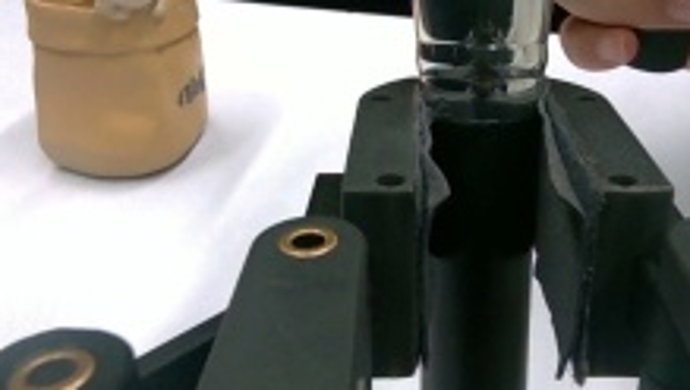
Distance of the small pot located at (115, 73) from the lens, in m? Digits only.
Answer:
0.301
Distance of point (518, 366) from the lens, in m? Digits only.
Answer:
0.104
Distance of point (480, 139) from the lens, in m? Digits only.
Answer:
0.093
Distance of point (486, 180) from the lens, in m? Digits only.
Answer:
0.095
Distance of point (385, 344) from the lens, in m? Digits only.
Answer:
0.083
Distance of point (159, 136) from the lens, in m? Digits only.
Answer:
0.319
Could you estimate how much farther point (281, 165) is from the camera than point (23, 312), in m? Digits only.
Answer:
0.083
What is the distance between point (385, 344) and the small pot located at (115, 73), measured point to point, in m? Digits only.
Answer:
0.250
